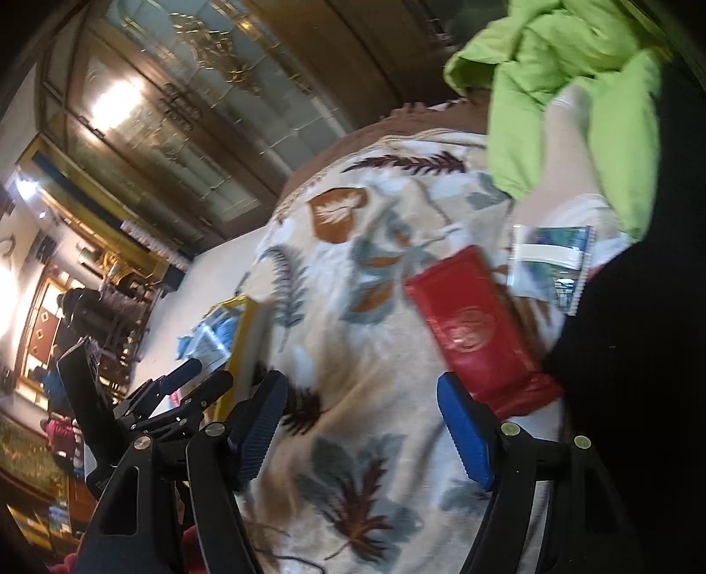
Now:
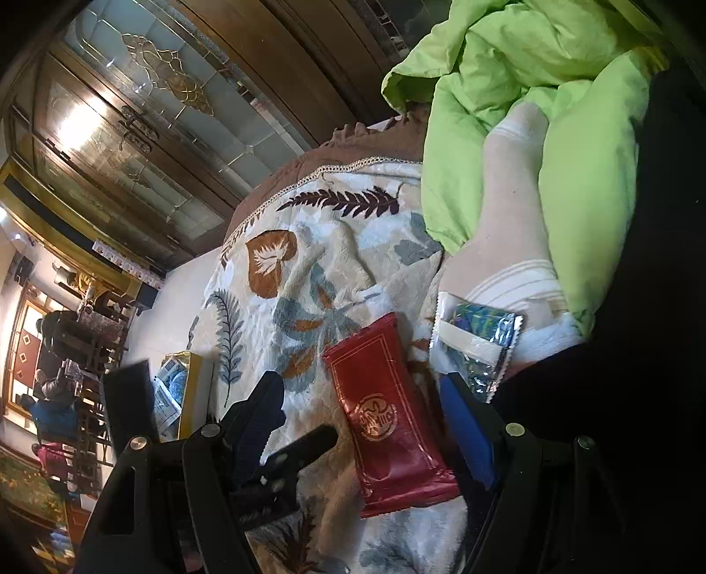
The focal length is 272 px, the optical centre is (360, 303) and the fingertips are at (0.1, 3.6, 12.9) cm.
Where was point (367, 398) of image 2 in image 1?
[462, 310]
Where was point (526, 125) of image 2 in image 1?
[575, 99]
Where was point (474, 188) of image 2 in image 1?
[535, 148]
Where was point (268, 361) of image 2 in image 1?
[342, 296]
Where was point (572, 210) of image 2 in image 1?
[618, 155]
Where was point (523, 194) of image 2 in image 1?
[579, 147]
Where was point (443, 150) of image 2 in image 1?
[507, 119]
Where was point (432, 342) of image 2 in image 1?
[511, 267]
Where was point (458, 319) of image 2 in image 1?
[539, 238]
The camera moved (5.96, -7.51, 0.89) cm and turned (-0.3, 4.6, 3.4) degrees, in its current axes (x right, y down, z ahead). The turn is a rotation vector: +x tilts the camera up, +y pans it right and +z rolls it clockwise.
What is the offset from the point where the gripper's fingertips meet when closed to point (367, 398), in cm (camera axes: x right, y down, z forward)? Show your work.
Match in image 1: (462, 310)
Lens distortion: small
Without the rotation = (462, 310) rotated by (0.3, -4.6, -3.4) degrees = (438, 303)
Shift in y = 303 - 398 = -95 px
Pixels from centre = 303 - 303 = 0 px
Depth = (focal length × move down - pixels from centre × move ahead) / shift = (272 × (-7.51) - 0 × 0.89) / (-95) = (-2042.72 - 0) / (-95) = -2042.72 / (-95) = 21.5 cm
Right of the camera ≈ 0.6 cm
Down from the camera ≈ 7.8 cm
Offset = (right, down, depth) - fingertips = (0.6, 7.8, 21.5) - (0.1, 3.6, 12.9) = (0.5, 4.2, 8.6) cm
Is that point where the fingertips would close? no
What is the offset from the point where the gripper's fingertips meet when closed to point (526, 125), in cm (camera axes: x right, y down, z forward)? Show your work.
Match in image 1: (575, 99)
Lens distortion: too large to triangulate
Estimated depth ≈ 15.3 cm
Right of the camera ≈ 13.4 cm
Down from the camera ≈ -14.4 cm
Offset = (right, down, depth) - fingertips = (13.4, -14.4, 15.3) - (0.1, 3.6, 12.9) = (13.3, -18.0, 2.4) cm
Is that point where the fingertips would close? no
